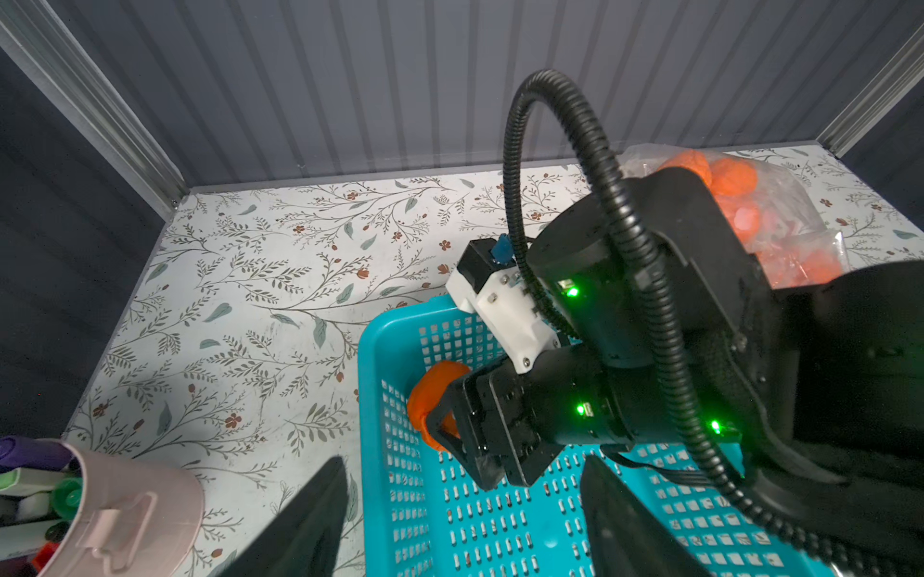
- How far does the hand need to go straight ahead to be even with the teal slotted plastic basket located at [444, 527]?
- 10.0 centimeters
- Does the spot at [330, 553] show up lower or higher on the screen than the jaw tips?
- lower
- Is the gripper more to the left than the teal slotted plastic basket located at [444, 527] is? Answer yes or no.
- no
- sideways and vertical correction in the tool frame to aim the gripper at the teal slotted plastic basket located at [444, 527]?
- left by 1.5 centimeters, down by 21.2 centimeters
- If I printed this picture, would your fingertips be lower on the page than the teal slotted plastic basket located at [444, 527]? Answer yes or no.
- no
